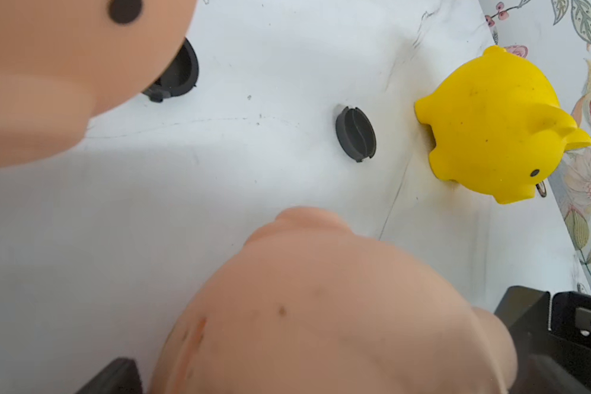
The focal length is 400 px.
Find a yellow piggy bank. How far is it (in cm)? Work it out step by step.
Pixel: (505, 131)
Opposite edges: (449, 75), (536, 183)
Span in pixels = sqrt((536 - 449)^2 + (183 - 75)^2) = 139 px
True span: about 10.5 cm
Depth = focal length * true span / span in pixels = 400 * 10.5 / 139 = 30.2 cm
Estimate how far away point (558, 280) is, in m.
0.52
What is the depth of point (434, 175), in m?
0.34
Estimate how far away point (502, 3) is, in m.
0.75
